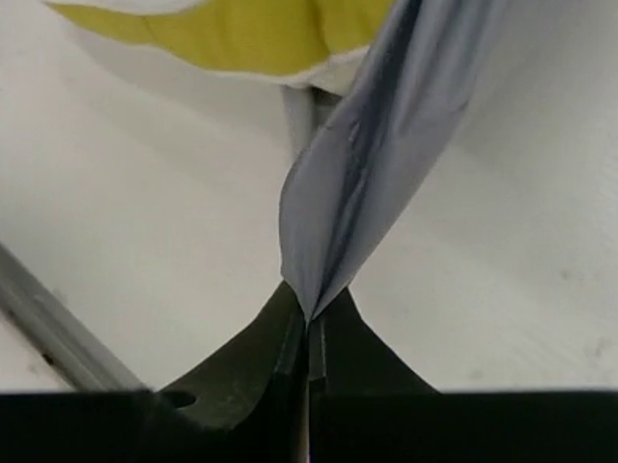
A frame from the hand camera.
Estimate the camera's range to the point at [101, 109]. Measure in inches. That's 15.5 in.
depth of the point at [158, 68]
Measure in inches. The depth is 14.9 in.
What's the distance from my viewpoint to the point at [11, 123]? Measure in inches. Looks like 16.9 in.
Could you estimate how far the point at [353, 320] is from the camera? Measure in inches. The point at [353, 320] sits about 4.2 in away.
What is the distance between the point at [554, 350] and the point at [11, 123], measured point to point? Measure in inches. Roughly 14.5 in in a straight line.
What is the distance between the camera and the point at [472, 263]? Measure in inches. 11.3 in or so.
Tell me the distance between the camera and the point at [554, 350]. Measure in inches. Around 10.5 in.
